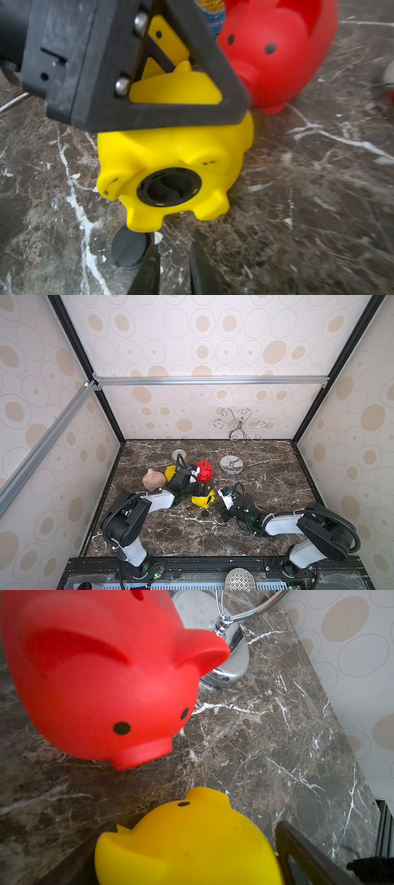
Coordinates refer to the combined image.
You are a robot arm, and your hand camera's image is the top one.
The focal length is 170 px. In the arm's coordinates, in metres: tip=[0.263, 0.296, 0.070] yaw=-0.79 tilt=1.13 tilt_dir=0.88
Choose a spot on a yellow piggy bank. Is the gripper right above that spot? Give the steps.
Yellow piggy bank: at (168, 150)
Spot straight below the gripper: (190, 268)
Error right in the picture: about 0.003 m
Error up in the picture: about 0.044 m
Picture right, in the arm's axes = (cos(yaw), sin(yaw)) = (cos(-0.79), sin(-0.79)) = (0.704, -0.710)
Picture up, in the arm's axes = (-sin(yaw), cos(yaw)) = (0.710, 0.704)
Move = error right * picture right + error up * picture up = 0.003 * (0.704, -0.710) + 0.044 * (0.710, 0.704) = (0.033, 0.029) m
Target = tip + move = (0.263, 0.296) + (0.033, 0.029) = (0.296, 0.325) m
Length of the move = sqrt(0.033^2 + 0.029^2) = 0.044 m
Lined up (within 0.02 m)? 0.044 >= 0.02, so no
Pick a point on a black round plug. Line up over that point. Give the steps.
Black round plug: at (128, 251)
Spot straight below the gripper: (190, 268)
Error right in the picture: about -0.053 m
Error up in the picture: about 0.012 m
Picture right, in the arm's axes = (cos(yaw), sin(yaw)) = (cos(-0.79), sin(-0.79)) = (0.704, -0.710)
Picture up, in the arm's axes = (-sin(yaw), cos(yaw)) = (0.710, 0.704)
Move = error right * picture right + error up * picture up = -0.053 * (0.704, -0.710) + 0.012 * (0.710, 0.704) = (-0.029, 0.046) m
Target = tip + move = (0.263, 0.296) + (-0.029, 0.046) = (0.234, 0.342) m
Length of the move = sqrt((-0.029)^2 + 0.046^2) = 0.054 m
Lined up already (within 0.02 m)? 0.054 >= 0.02, so no
